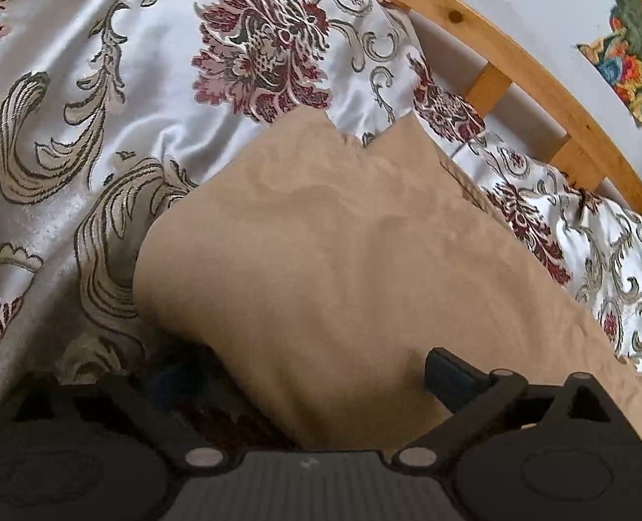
Question: Tell me whether the surface at x=45, y=183 is closer to the camera than the surface at x=422, y=20. Write 1 for yes and 0 for no.
Answer: 1

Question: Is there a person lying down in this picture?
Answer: No, nobody is visible in the picture.

Question: How far back from the lens is the surface at x=101, y=203 in centimeters? Round it. Leave out the unit.
Answer: 13

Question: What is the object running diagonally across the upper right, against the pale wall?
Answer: It is a curved wooden rail with short upright supports, like part of a bed frame.

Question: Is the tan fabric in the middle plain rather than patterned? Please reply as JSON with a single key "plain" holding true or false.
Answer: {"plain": true}

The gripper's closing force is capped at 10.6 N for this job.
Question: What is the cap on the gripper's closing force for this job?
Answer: The closing force is capped at 10.6 N.

